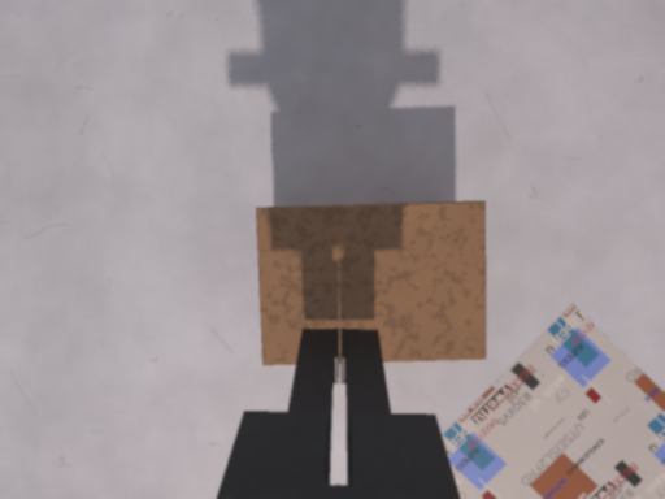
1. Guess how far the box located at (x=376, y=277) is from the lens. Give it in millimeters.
183mm
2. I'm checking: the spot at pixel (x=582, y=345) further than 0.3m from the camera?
no
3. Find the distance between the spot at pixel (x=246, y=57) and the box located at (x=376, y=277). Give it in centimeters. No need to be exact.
14cm
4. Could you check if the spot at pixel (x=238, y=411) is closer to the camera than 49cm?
yes
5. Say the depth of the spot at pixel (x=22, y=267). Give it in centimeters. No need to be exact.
24cm
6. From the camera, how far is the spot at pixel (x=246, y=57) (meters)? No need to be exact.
0.23m
